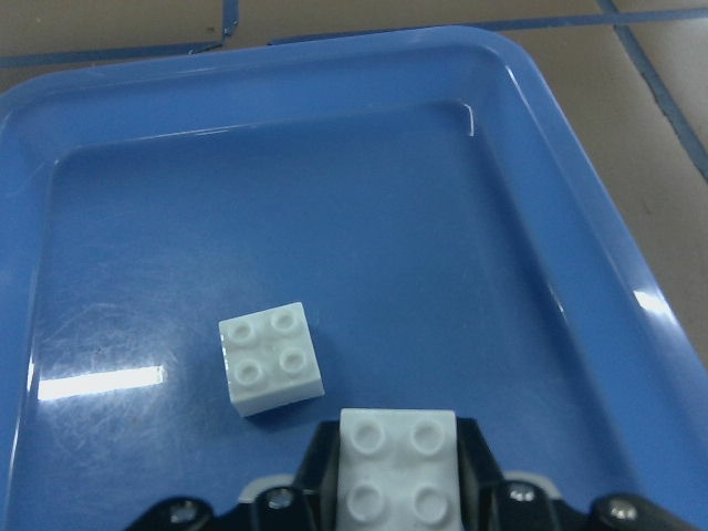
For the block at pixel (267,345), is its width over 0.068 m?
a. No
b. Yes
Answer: a. No
